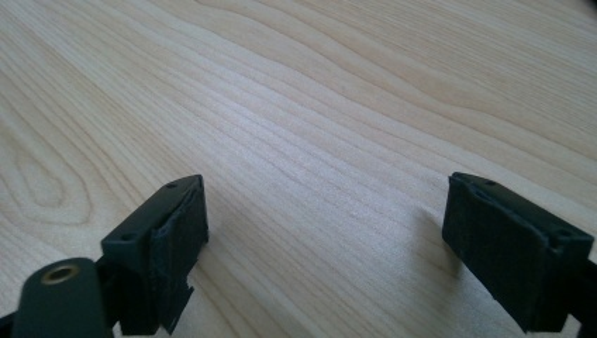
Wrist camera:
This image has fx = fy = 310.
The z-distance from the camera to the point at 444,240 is 10.2 centimetres.
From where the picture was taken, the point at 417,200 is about 11.0 centimetres away.
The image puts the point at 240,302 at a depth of 9.4 centimetres.
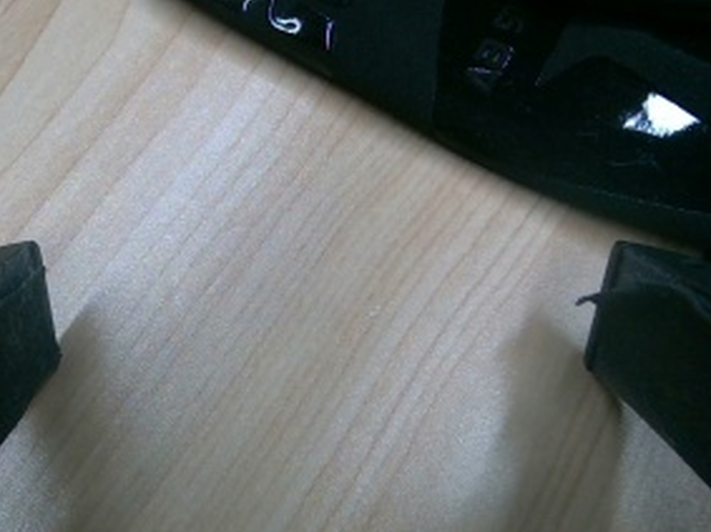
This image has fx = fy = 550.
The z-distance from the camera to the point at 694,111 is 10.8 centimetres.
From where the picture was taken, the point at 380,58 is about 11.4 centimetres away.
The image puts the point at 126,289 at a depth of 9.6 centimetres.
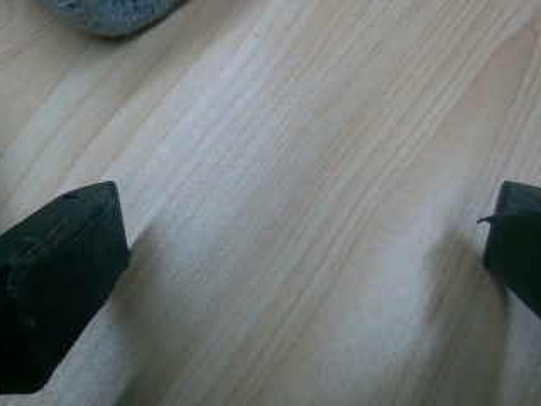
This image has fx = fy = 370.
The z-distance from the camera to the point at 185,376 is 8.6 centimetres.
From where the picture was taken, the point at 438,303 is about 9.1 centimetres away.
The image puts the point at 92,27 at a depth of 11.5 centimetres.
